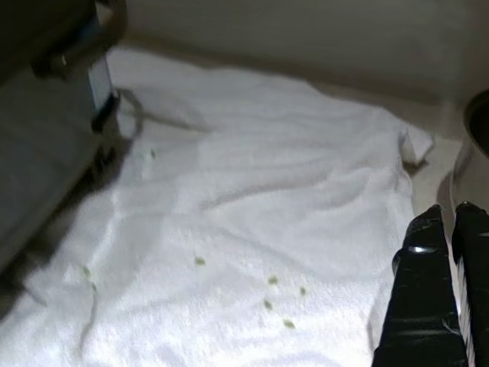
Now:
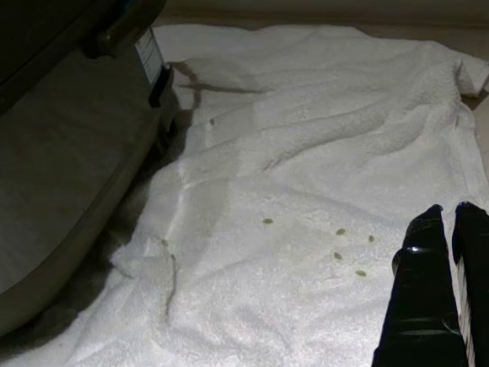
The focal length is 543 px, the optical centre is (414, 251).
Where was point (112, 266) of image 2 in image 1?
[24, 289]
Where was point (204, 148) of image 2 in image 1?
[141, 179]
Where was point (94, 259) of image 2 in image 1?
[6, 280]
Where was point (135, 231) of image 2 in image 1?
[55, 256]
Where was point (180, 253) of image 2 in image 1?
[103, 284]
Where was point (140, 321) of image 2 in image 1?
[50, 353]
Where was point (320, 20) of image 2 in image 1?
[274, 70]
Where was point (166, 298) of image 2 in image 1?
[82, 330]
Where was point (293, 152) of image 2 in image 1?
[233, 195]
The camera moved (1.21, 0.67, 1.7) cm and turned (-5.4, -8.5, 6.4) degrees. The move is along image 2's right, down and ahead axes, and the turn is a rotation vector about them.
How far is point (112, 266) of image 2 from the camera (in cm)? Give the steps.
In image 1: (24, 289)
Lens distortion: small
Without the rotation = (24, 289) rotated by (5.4, 8.5, -6.4) degrees = (140, 272)
Disparity in x = 140 - 112 = 28 px
Pixels from centre = 140 - 414 = -274 px
Depth = (focal length * move right - pixels from centre * move ahead) / disparity = (543 * 1.21 - (-274) * 1.7) / 28 = (657.03 - (-465.8)) / 28 = 1122.83 / 28 = 40.1 cm
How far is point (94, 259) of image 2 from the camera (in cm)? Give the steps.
In image 1: (6, 280)
Lens distortion: too large to triangulate
Depth ~ 41.1 cm
